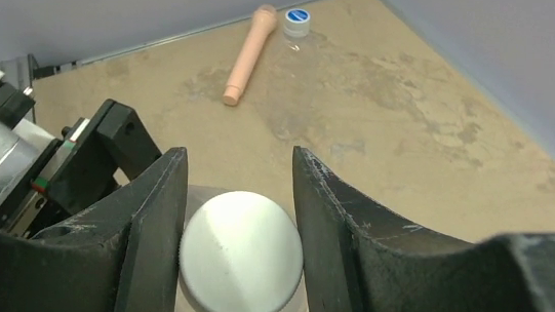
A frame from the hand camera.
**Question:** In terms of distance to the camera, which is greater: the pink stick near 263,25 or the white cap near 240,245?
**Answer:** the pink stick

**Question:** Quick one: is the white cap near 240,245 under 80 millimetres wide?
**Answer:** yes

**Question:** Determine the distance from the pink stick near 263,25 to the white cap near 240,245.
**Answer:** 65.2 centimetres

